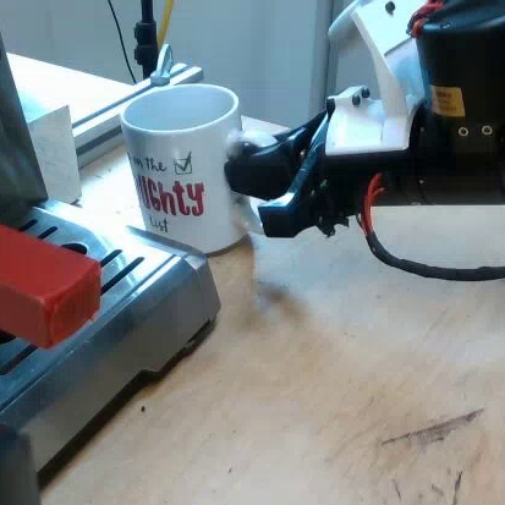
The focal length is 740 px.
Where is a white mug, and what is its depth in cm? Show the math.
Location: (192, 195)
Endpoints: (186, 84), (225, 247)
Apparent span = sqrt((225 - 186)^2 + (247 - 84)^2) = 168 px
Real span ≈ 11.9 cm
Depth = focal length * real span / apparent span = 740 * 11.9 / 168 = 52.4 cm
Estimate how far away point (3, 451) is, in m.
0.107
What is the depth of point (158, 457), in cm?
38.3
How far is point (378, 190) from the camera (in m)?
0.410
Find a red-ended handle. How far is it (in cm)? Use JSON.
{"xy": [32, 287], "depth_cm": 17.0}
